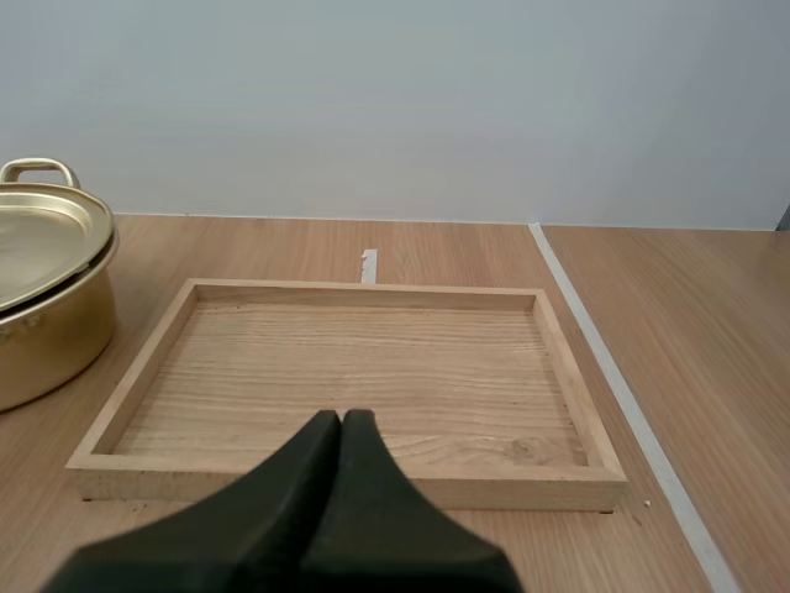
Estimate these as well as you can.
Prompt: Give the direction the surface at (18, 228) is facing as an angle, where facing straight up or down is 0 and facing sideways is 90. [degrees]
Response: 14

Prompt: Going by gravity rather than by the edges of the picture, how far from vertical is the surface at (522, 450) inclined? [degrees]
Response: 90

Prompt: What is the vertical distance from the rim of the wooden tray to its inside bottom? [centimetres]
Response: 1.6

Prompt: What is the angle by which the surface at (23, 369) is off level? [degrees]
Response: 76

